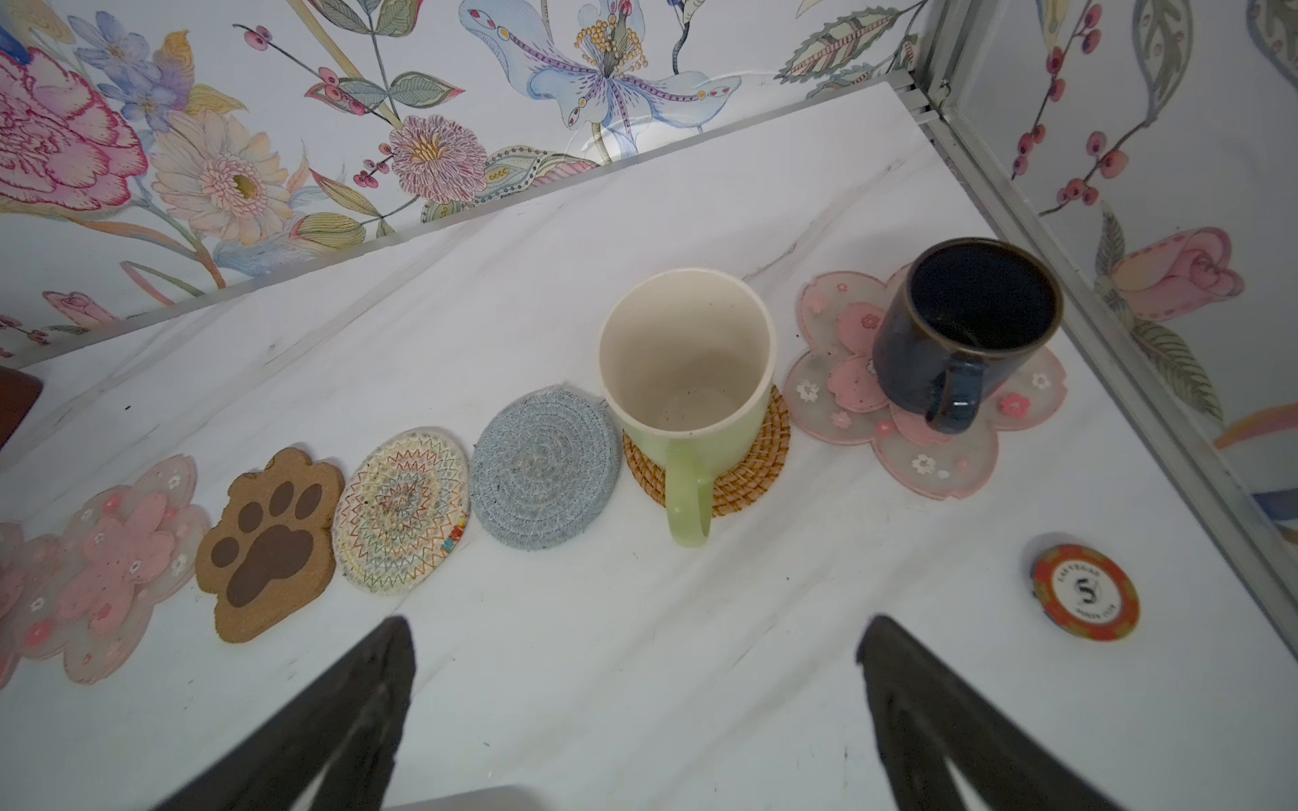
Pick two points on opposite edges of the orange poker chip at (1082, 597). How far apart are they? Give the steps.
Actual size ~ 3.9 cm
Opposite edges: (1062, 627), (1109, 559)
Apparent size = sqrt((1109 - 1062)**2 + (627 - 559)**2) = 83 px
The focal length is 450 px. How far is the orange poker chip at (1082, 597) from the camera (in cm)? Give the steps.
Depth = focal length * actual size / apparent size = 450 * 3.9 / 83 = 21.1 cm
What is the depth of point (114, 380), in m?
0.456
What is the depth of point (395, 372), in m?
0.380
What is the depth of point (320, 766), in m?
0.069
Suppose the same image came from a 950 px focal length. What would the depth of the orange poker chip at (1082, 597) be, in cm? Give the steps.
Depth = focal length * actual size / apparent size = 950 * 3.9 / 83 = 44.6 cm
